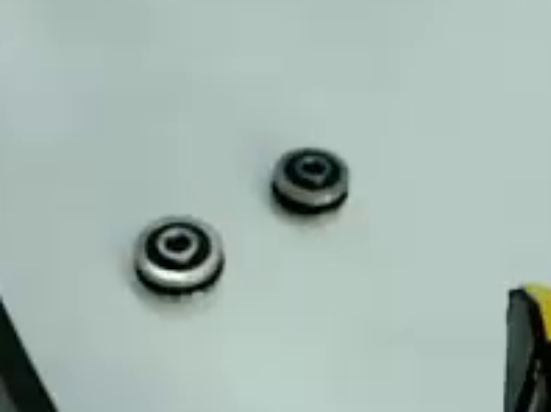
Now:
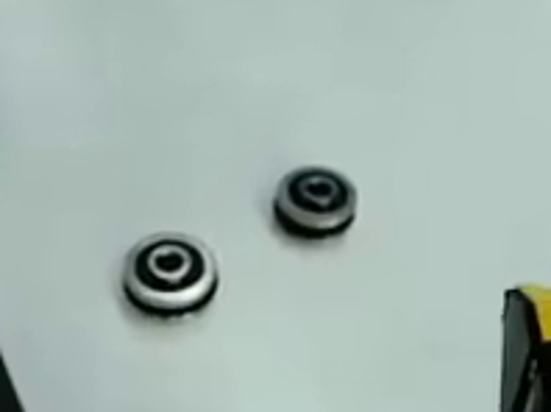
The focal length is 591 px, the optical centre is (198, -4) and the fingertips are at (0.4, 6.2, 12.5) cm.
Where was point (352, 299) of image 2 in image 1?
[349, 278]
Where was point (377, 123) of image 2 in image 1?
[363, 107]
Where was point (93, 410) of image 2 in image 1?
[112, 391]
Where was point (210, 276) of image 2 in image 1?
[216, 257]
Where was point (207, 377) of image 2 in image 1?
[216, 357]
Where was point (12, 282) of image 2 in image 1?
[25, 269]
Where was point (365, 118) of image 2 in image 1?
[352, 105]
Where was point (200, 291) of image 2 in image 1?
[207, 271]
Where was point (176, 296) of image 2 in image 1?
[185, 276]
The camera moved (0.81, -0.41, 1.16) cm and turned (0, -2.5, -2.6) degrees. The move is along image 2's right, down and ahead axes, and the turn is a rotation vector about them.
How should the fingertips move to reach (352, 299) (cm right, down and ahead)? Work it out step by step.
Same point in image 1: (349, 278)
Lens distortion: too large to triangulate
Depth by eye ≈ 24.0 cm
Right of the camera ≈ 7.1 cm
Down from the camera ≈ 13.9 cm
From the fingertips = (right, down, depth) − fingertips = (7.1, 13.9, 24.0) − (0.4, 6.2, 12.5) = (6.7, 7.7, 11.5) cm
If I closed now, would that point be between the fingertips? no
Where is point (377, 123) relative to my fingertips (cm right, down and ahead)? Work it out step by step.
Same point in image 1: (363, 107)
Lens distortion: too large to triangulate
Depth by eye ≈ 35.2 cm
Right of the camera ≈ 11.2 cm
Down from the camera ≈ 8.0 cm
From the fingertips = (right, down, depth) − fingertips = (11.2, 8.0, 35.2) − (0.4, 6.2, 12.5) = (10.8, 1.8, 22.7) cm
If I closed now, would that point be between the fingertips? no
